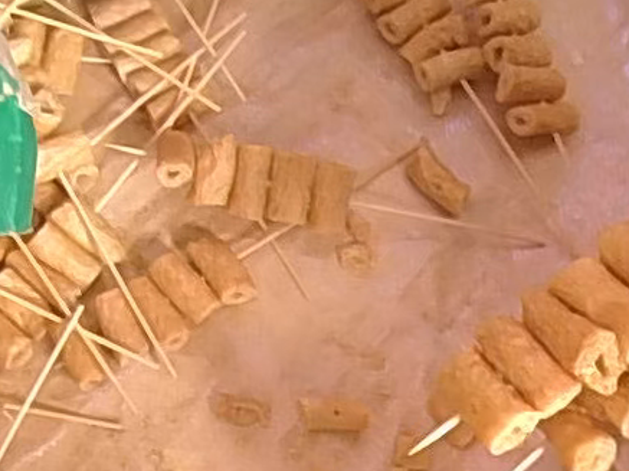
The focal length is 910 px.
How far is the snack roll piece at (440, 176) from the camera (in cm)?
49.2
